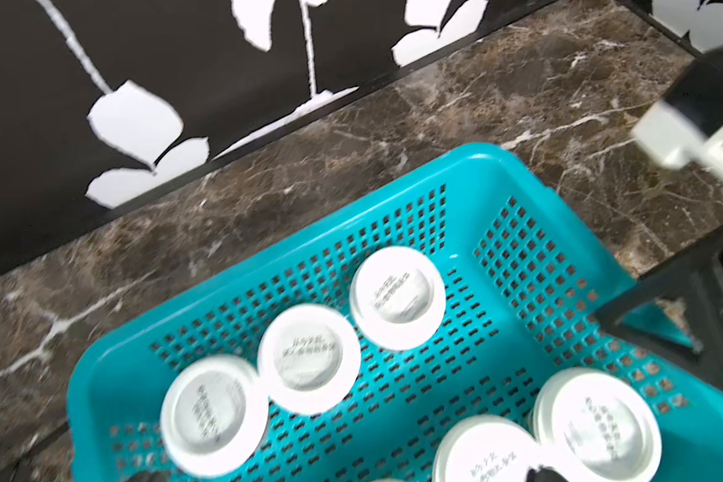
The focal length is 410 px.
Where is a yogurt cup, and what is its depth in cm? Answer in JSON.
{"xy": [214, 418], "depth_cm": 27.8}
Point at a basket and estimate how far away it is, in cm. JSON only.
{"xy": [529, 272], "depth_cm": 32.6}
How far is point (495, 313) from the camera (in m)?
0.367
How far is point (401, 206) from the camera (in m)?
0.320
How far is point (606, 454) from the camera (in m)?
0.248
